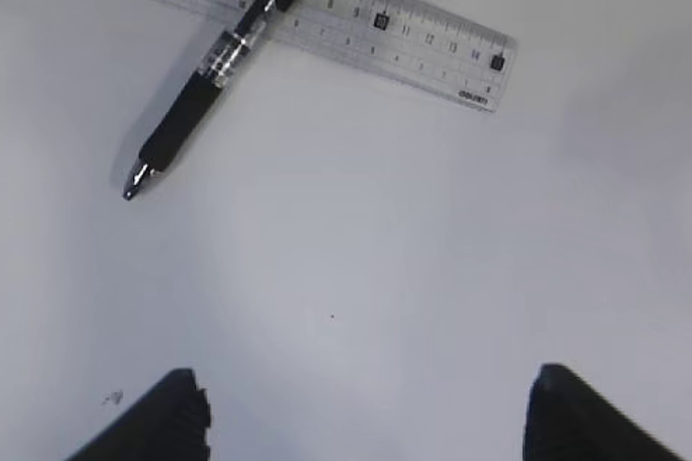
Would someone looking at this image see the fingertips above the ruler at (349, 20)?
no
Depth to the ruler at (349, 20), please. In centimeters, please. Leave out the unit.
25.8
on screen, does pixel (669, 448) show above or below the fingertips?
below
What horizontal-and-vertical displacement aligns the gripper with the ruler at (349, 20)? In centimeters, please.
left: 0.2, up: 4.2
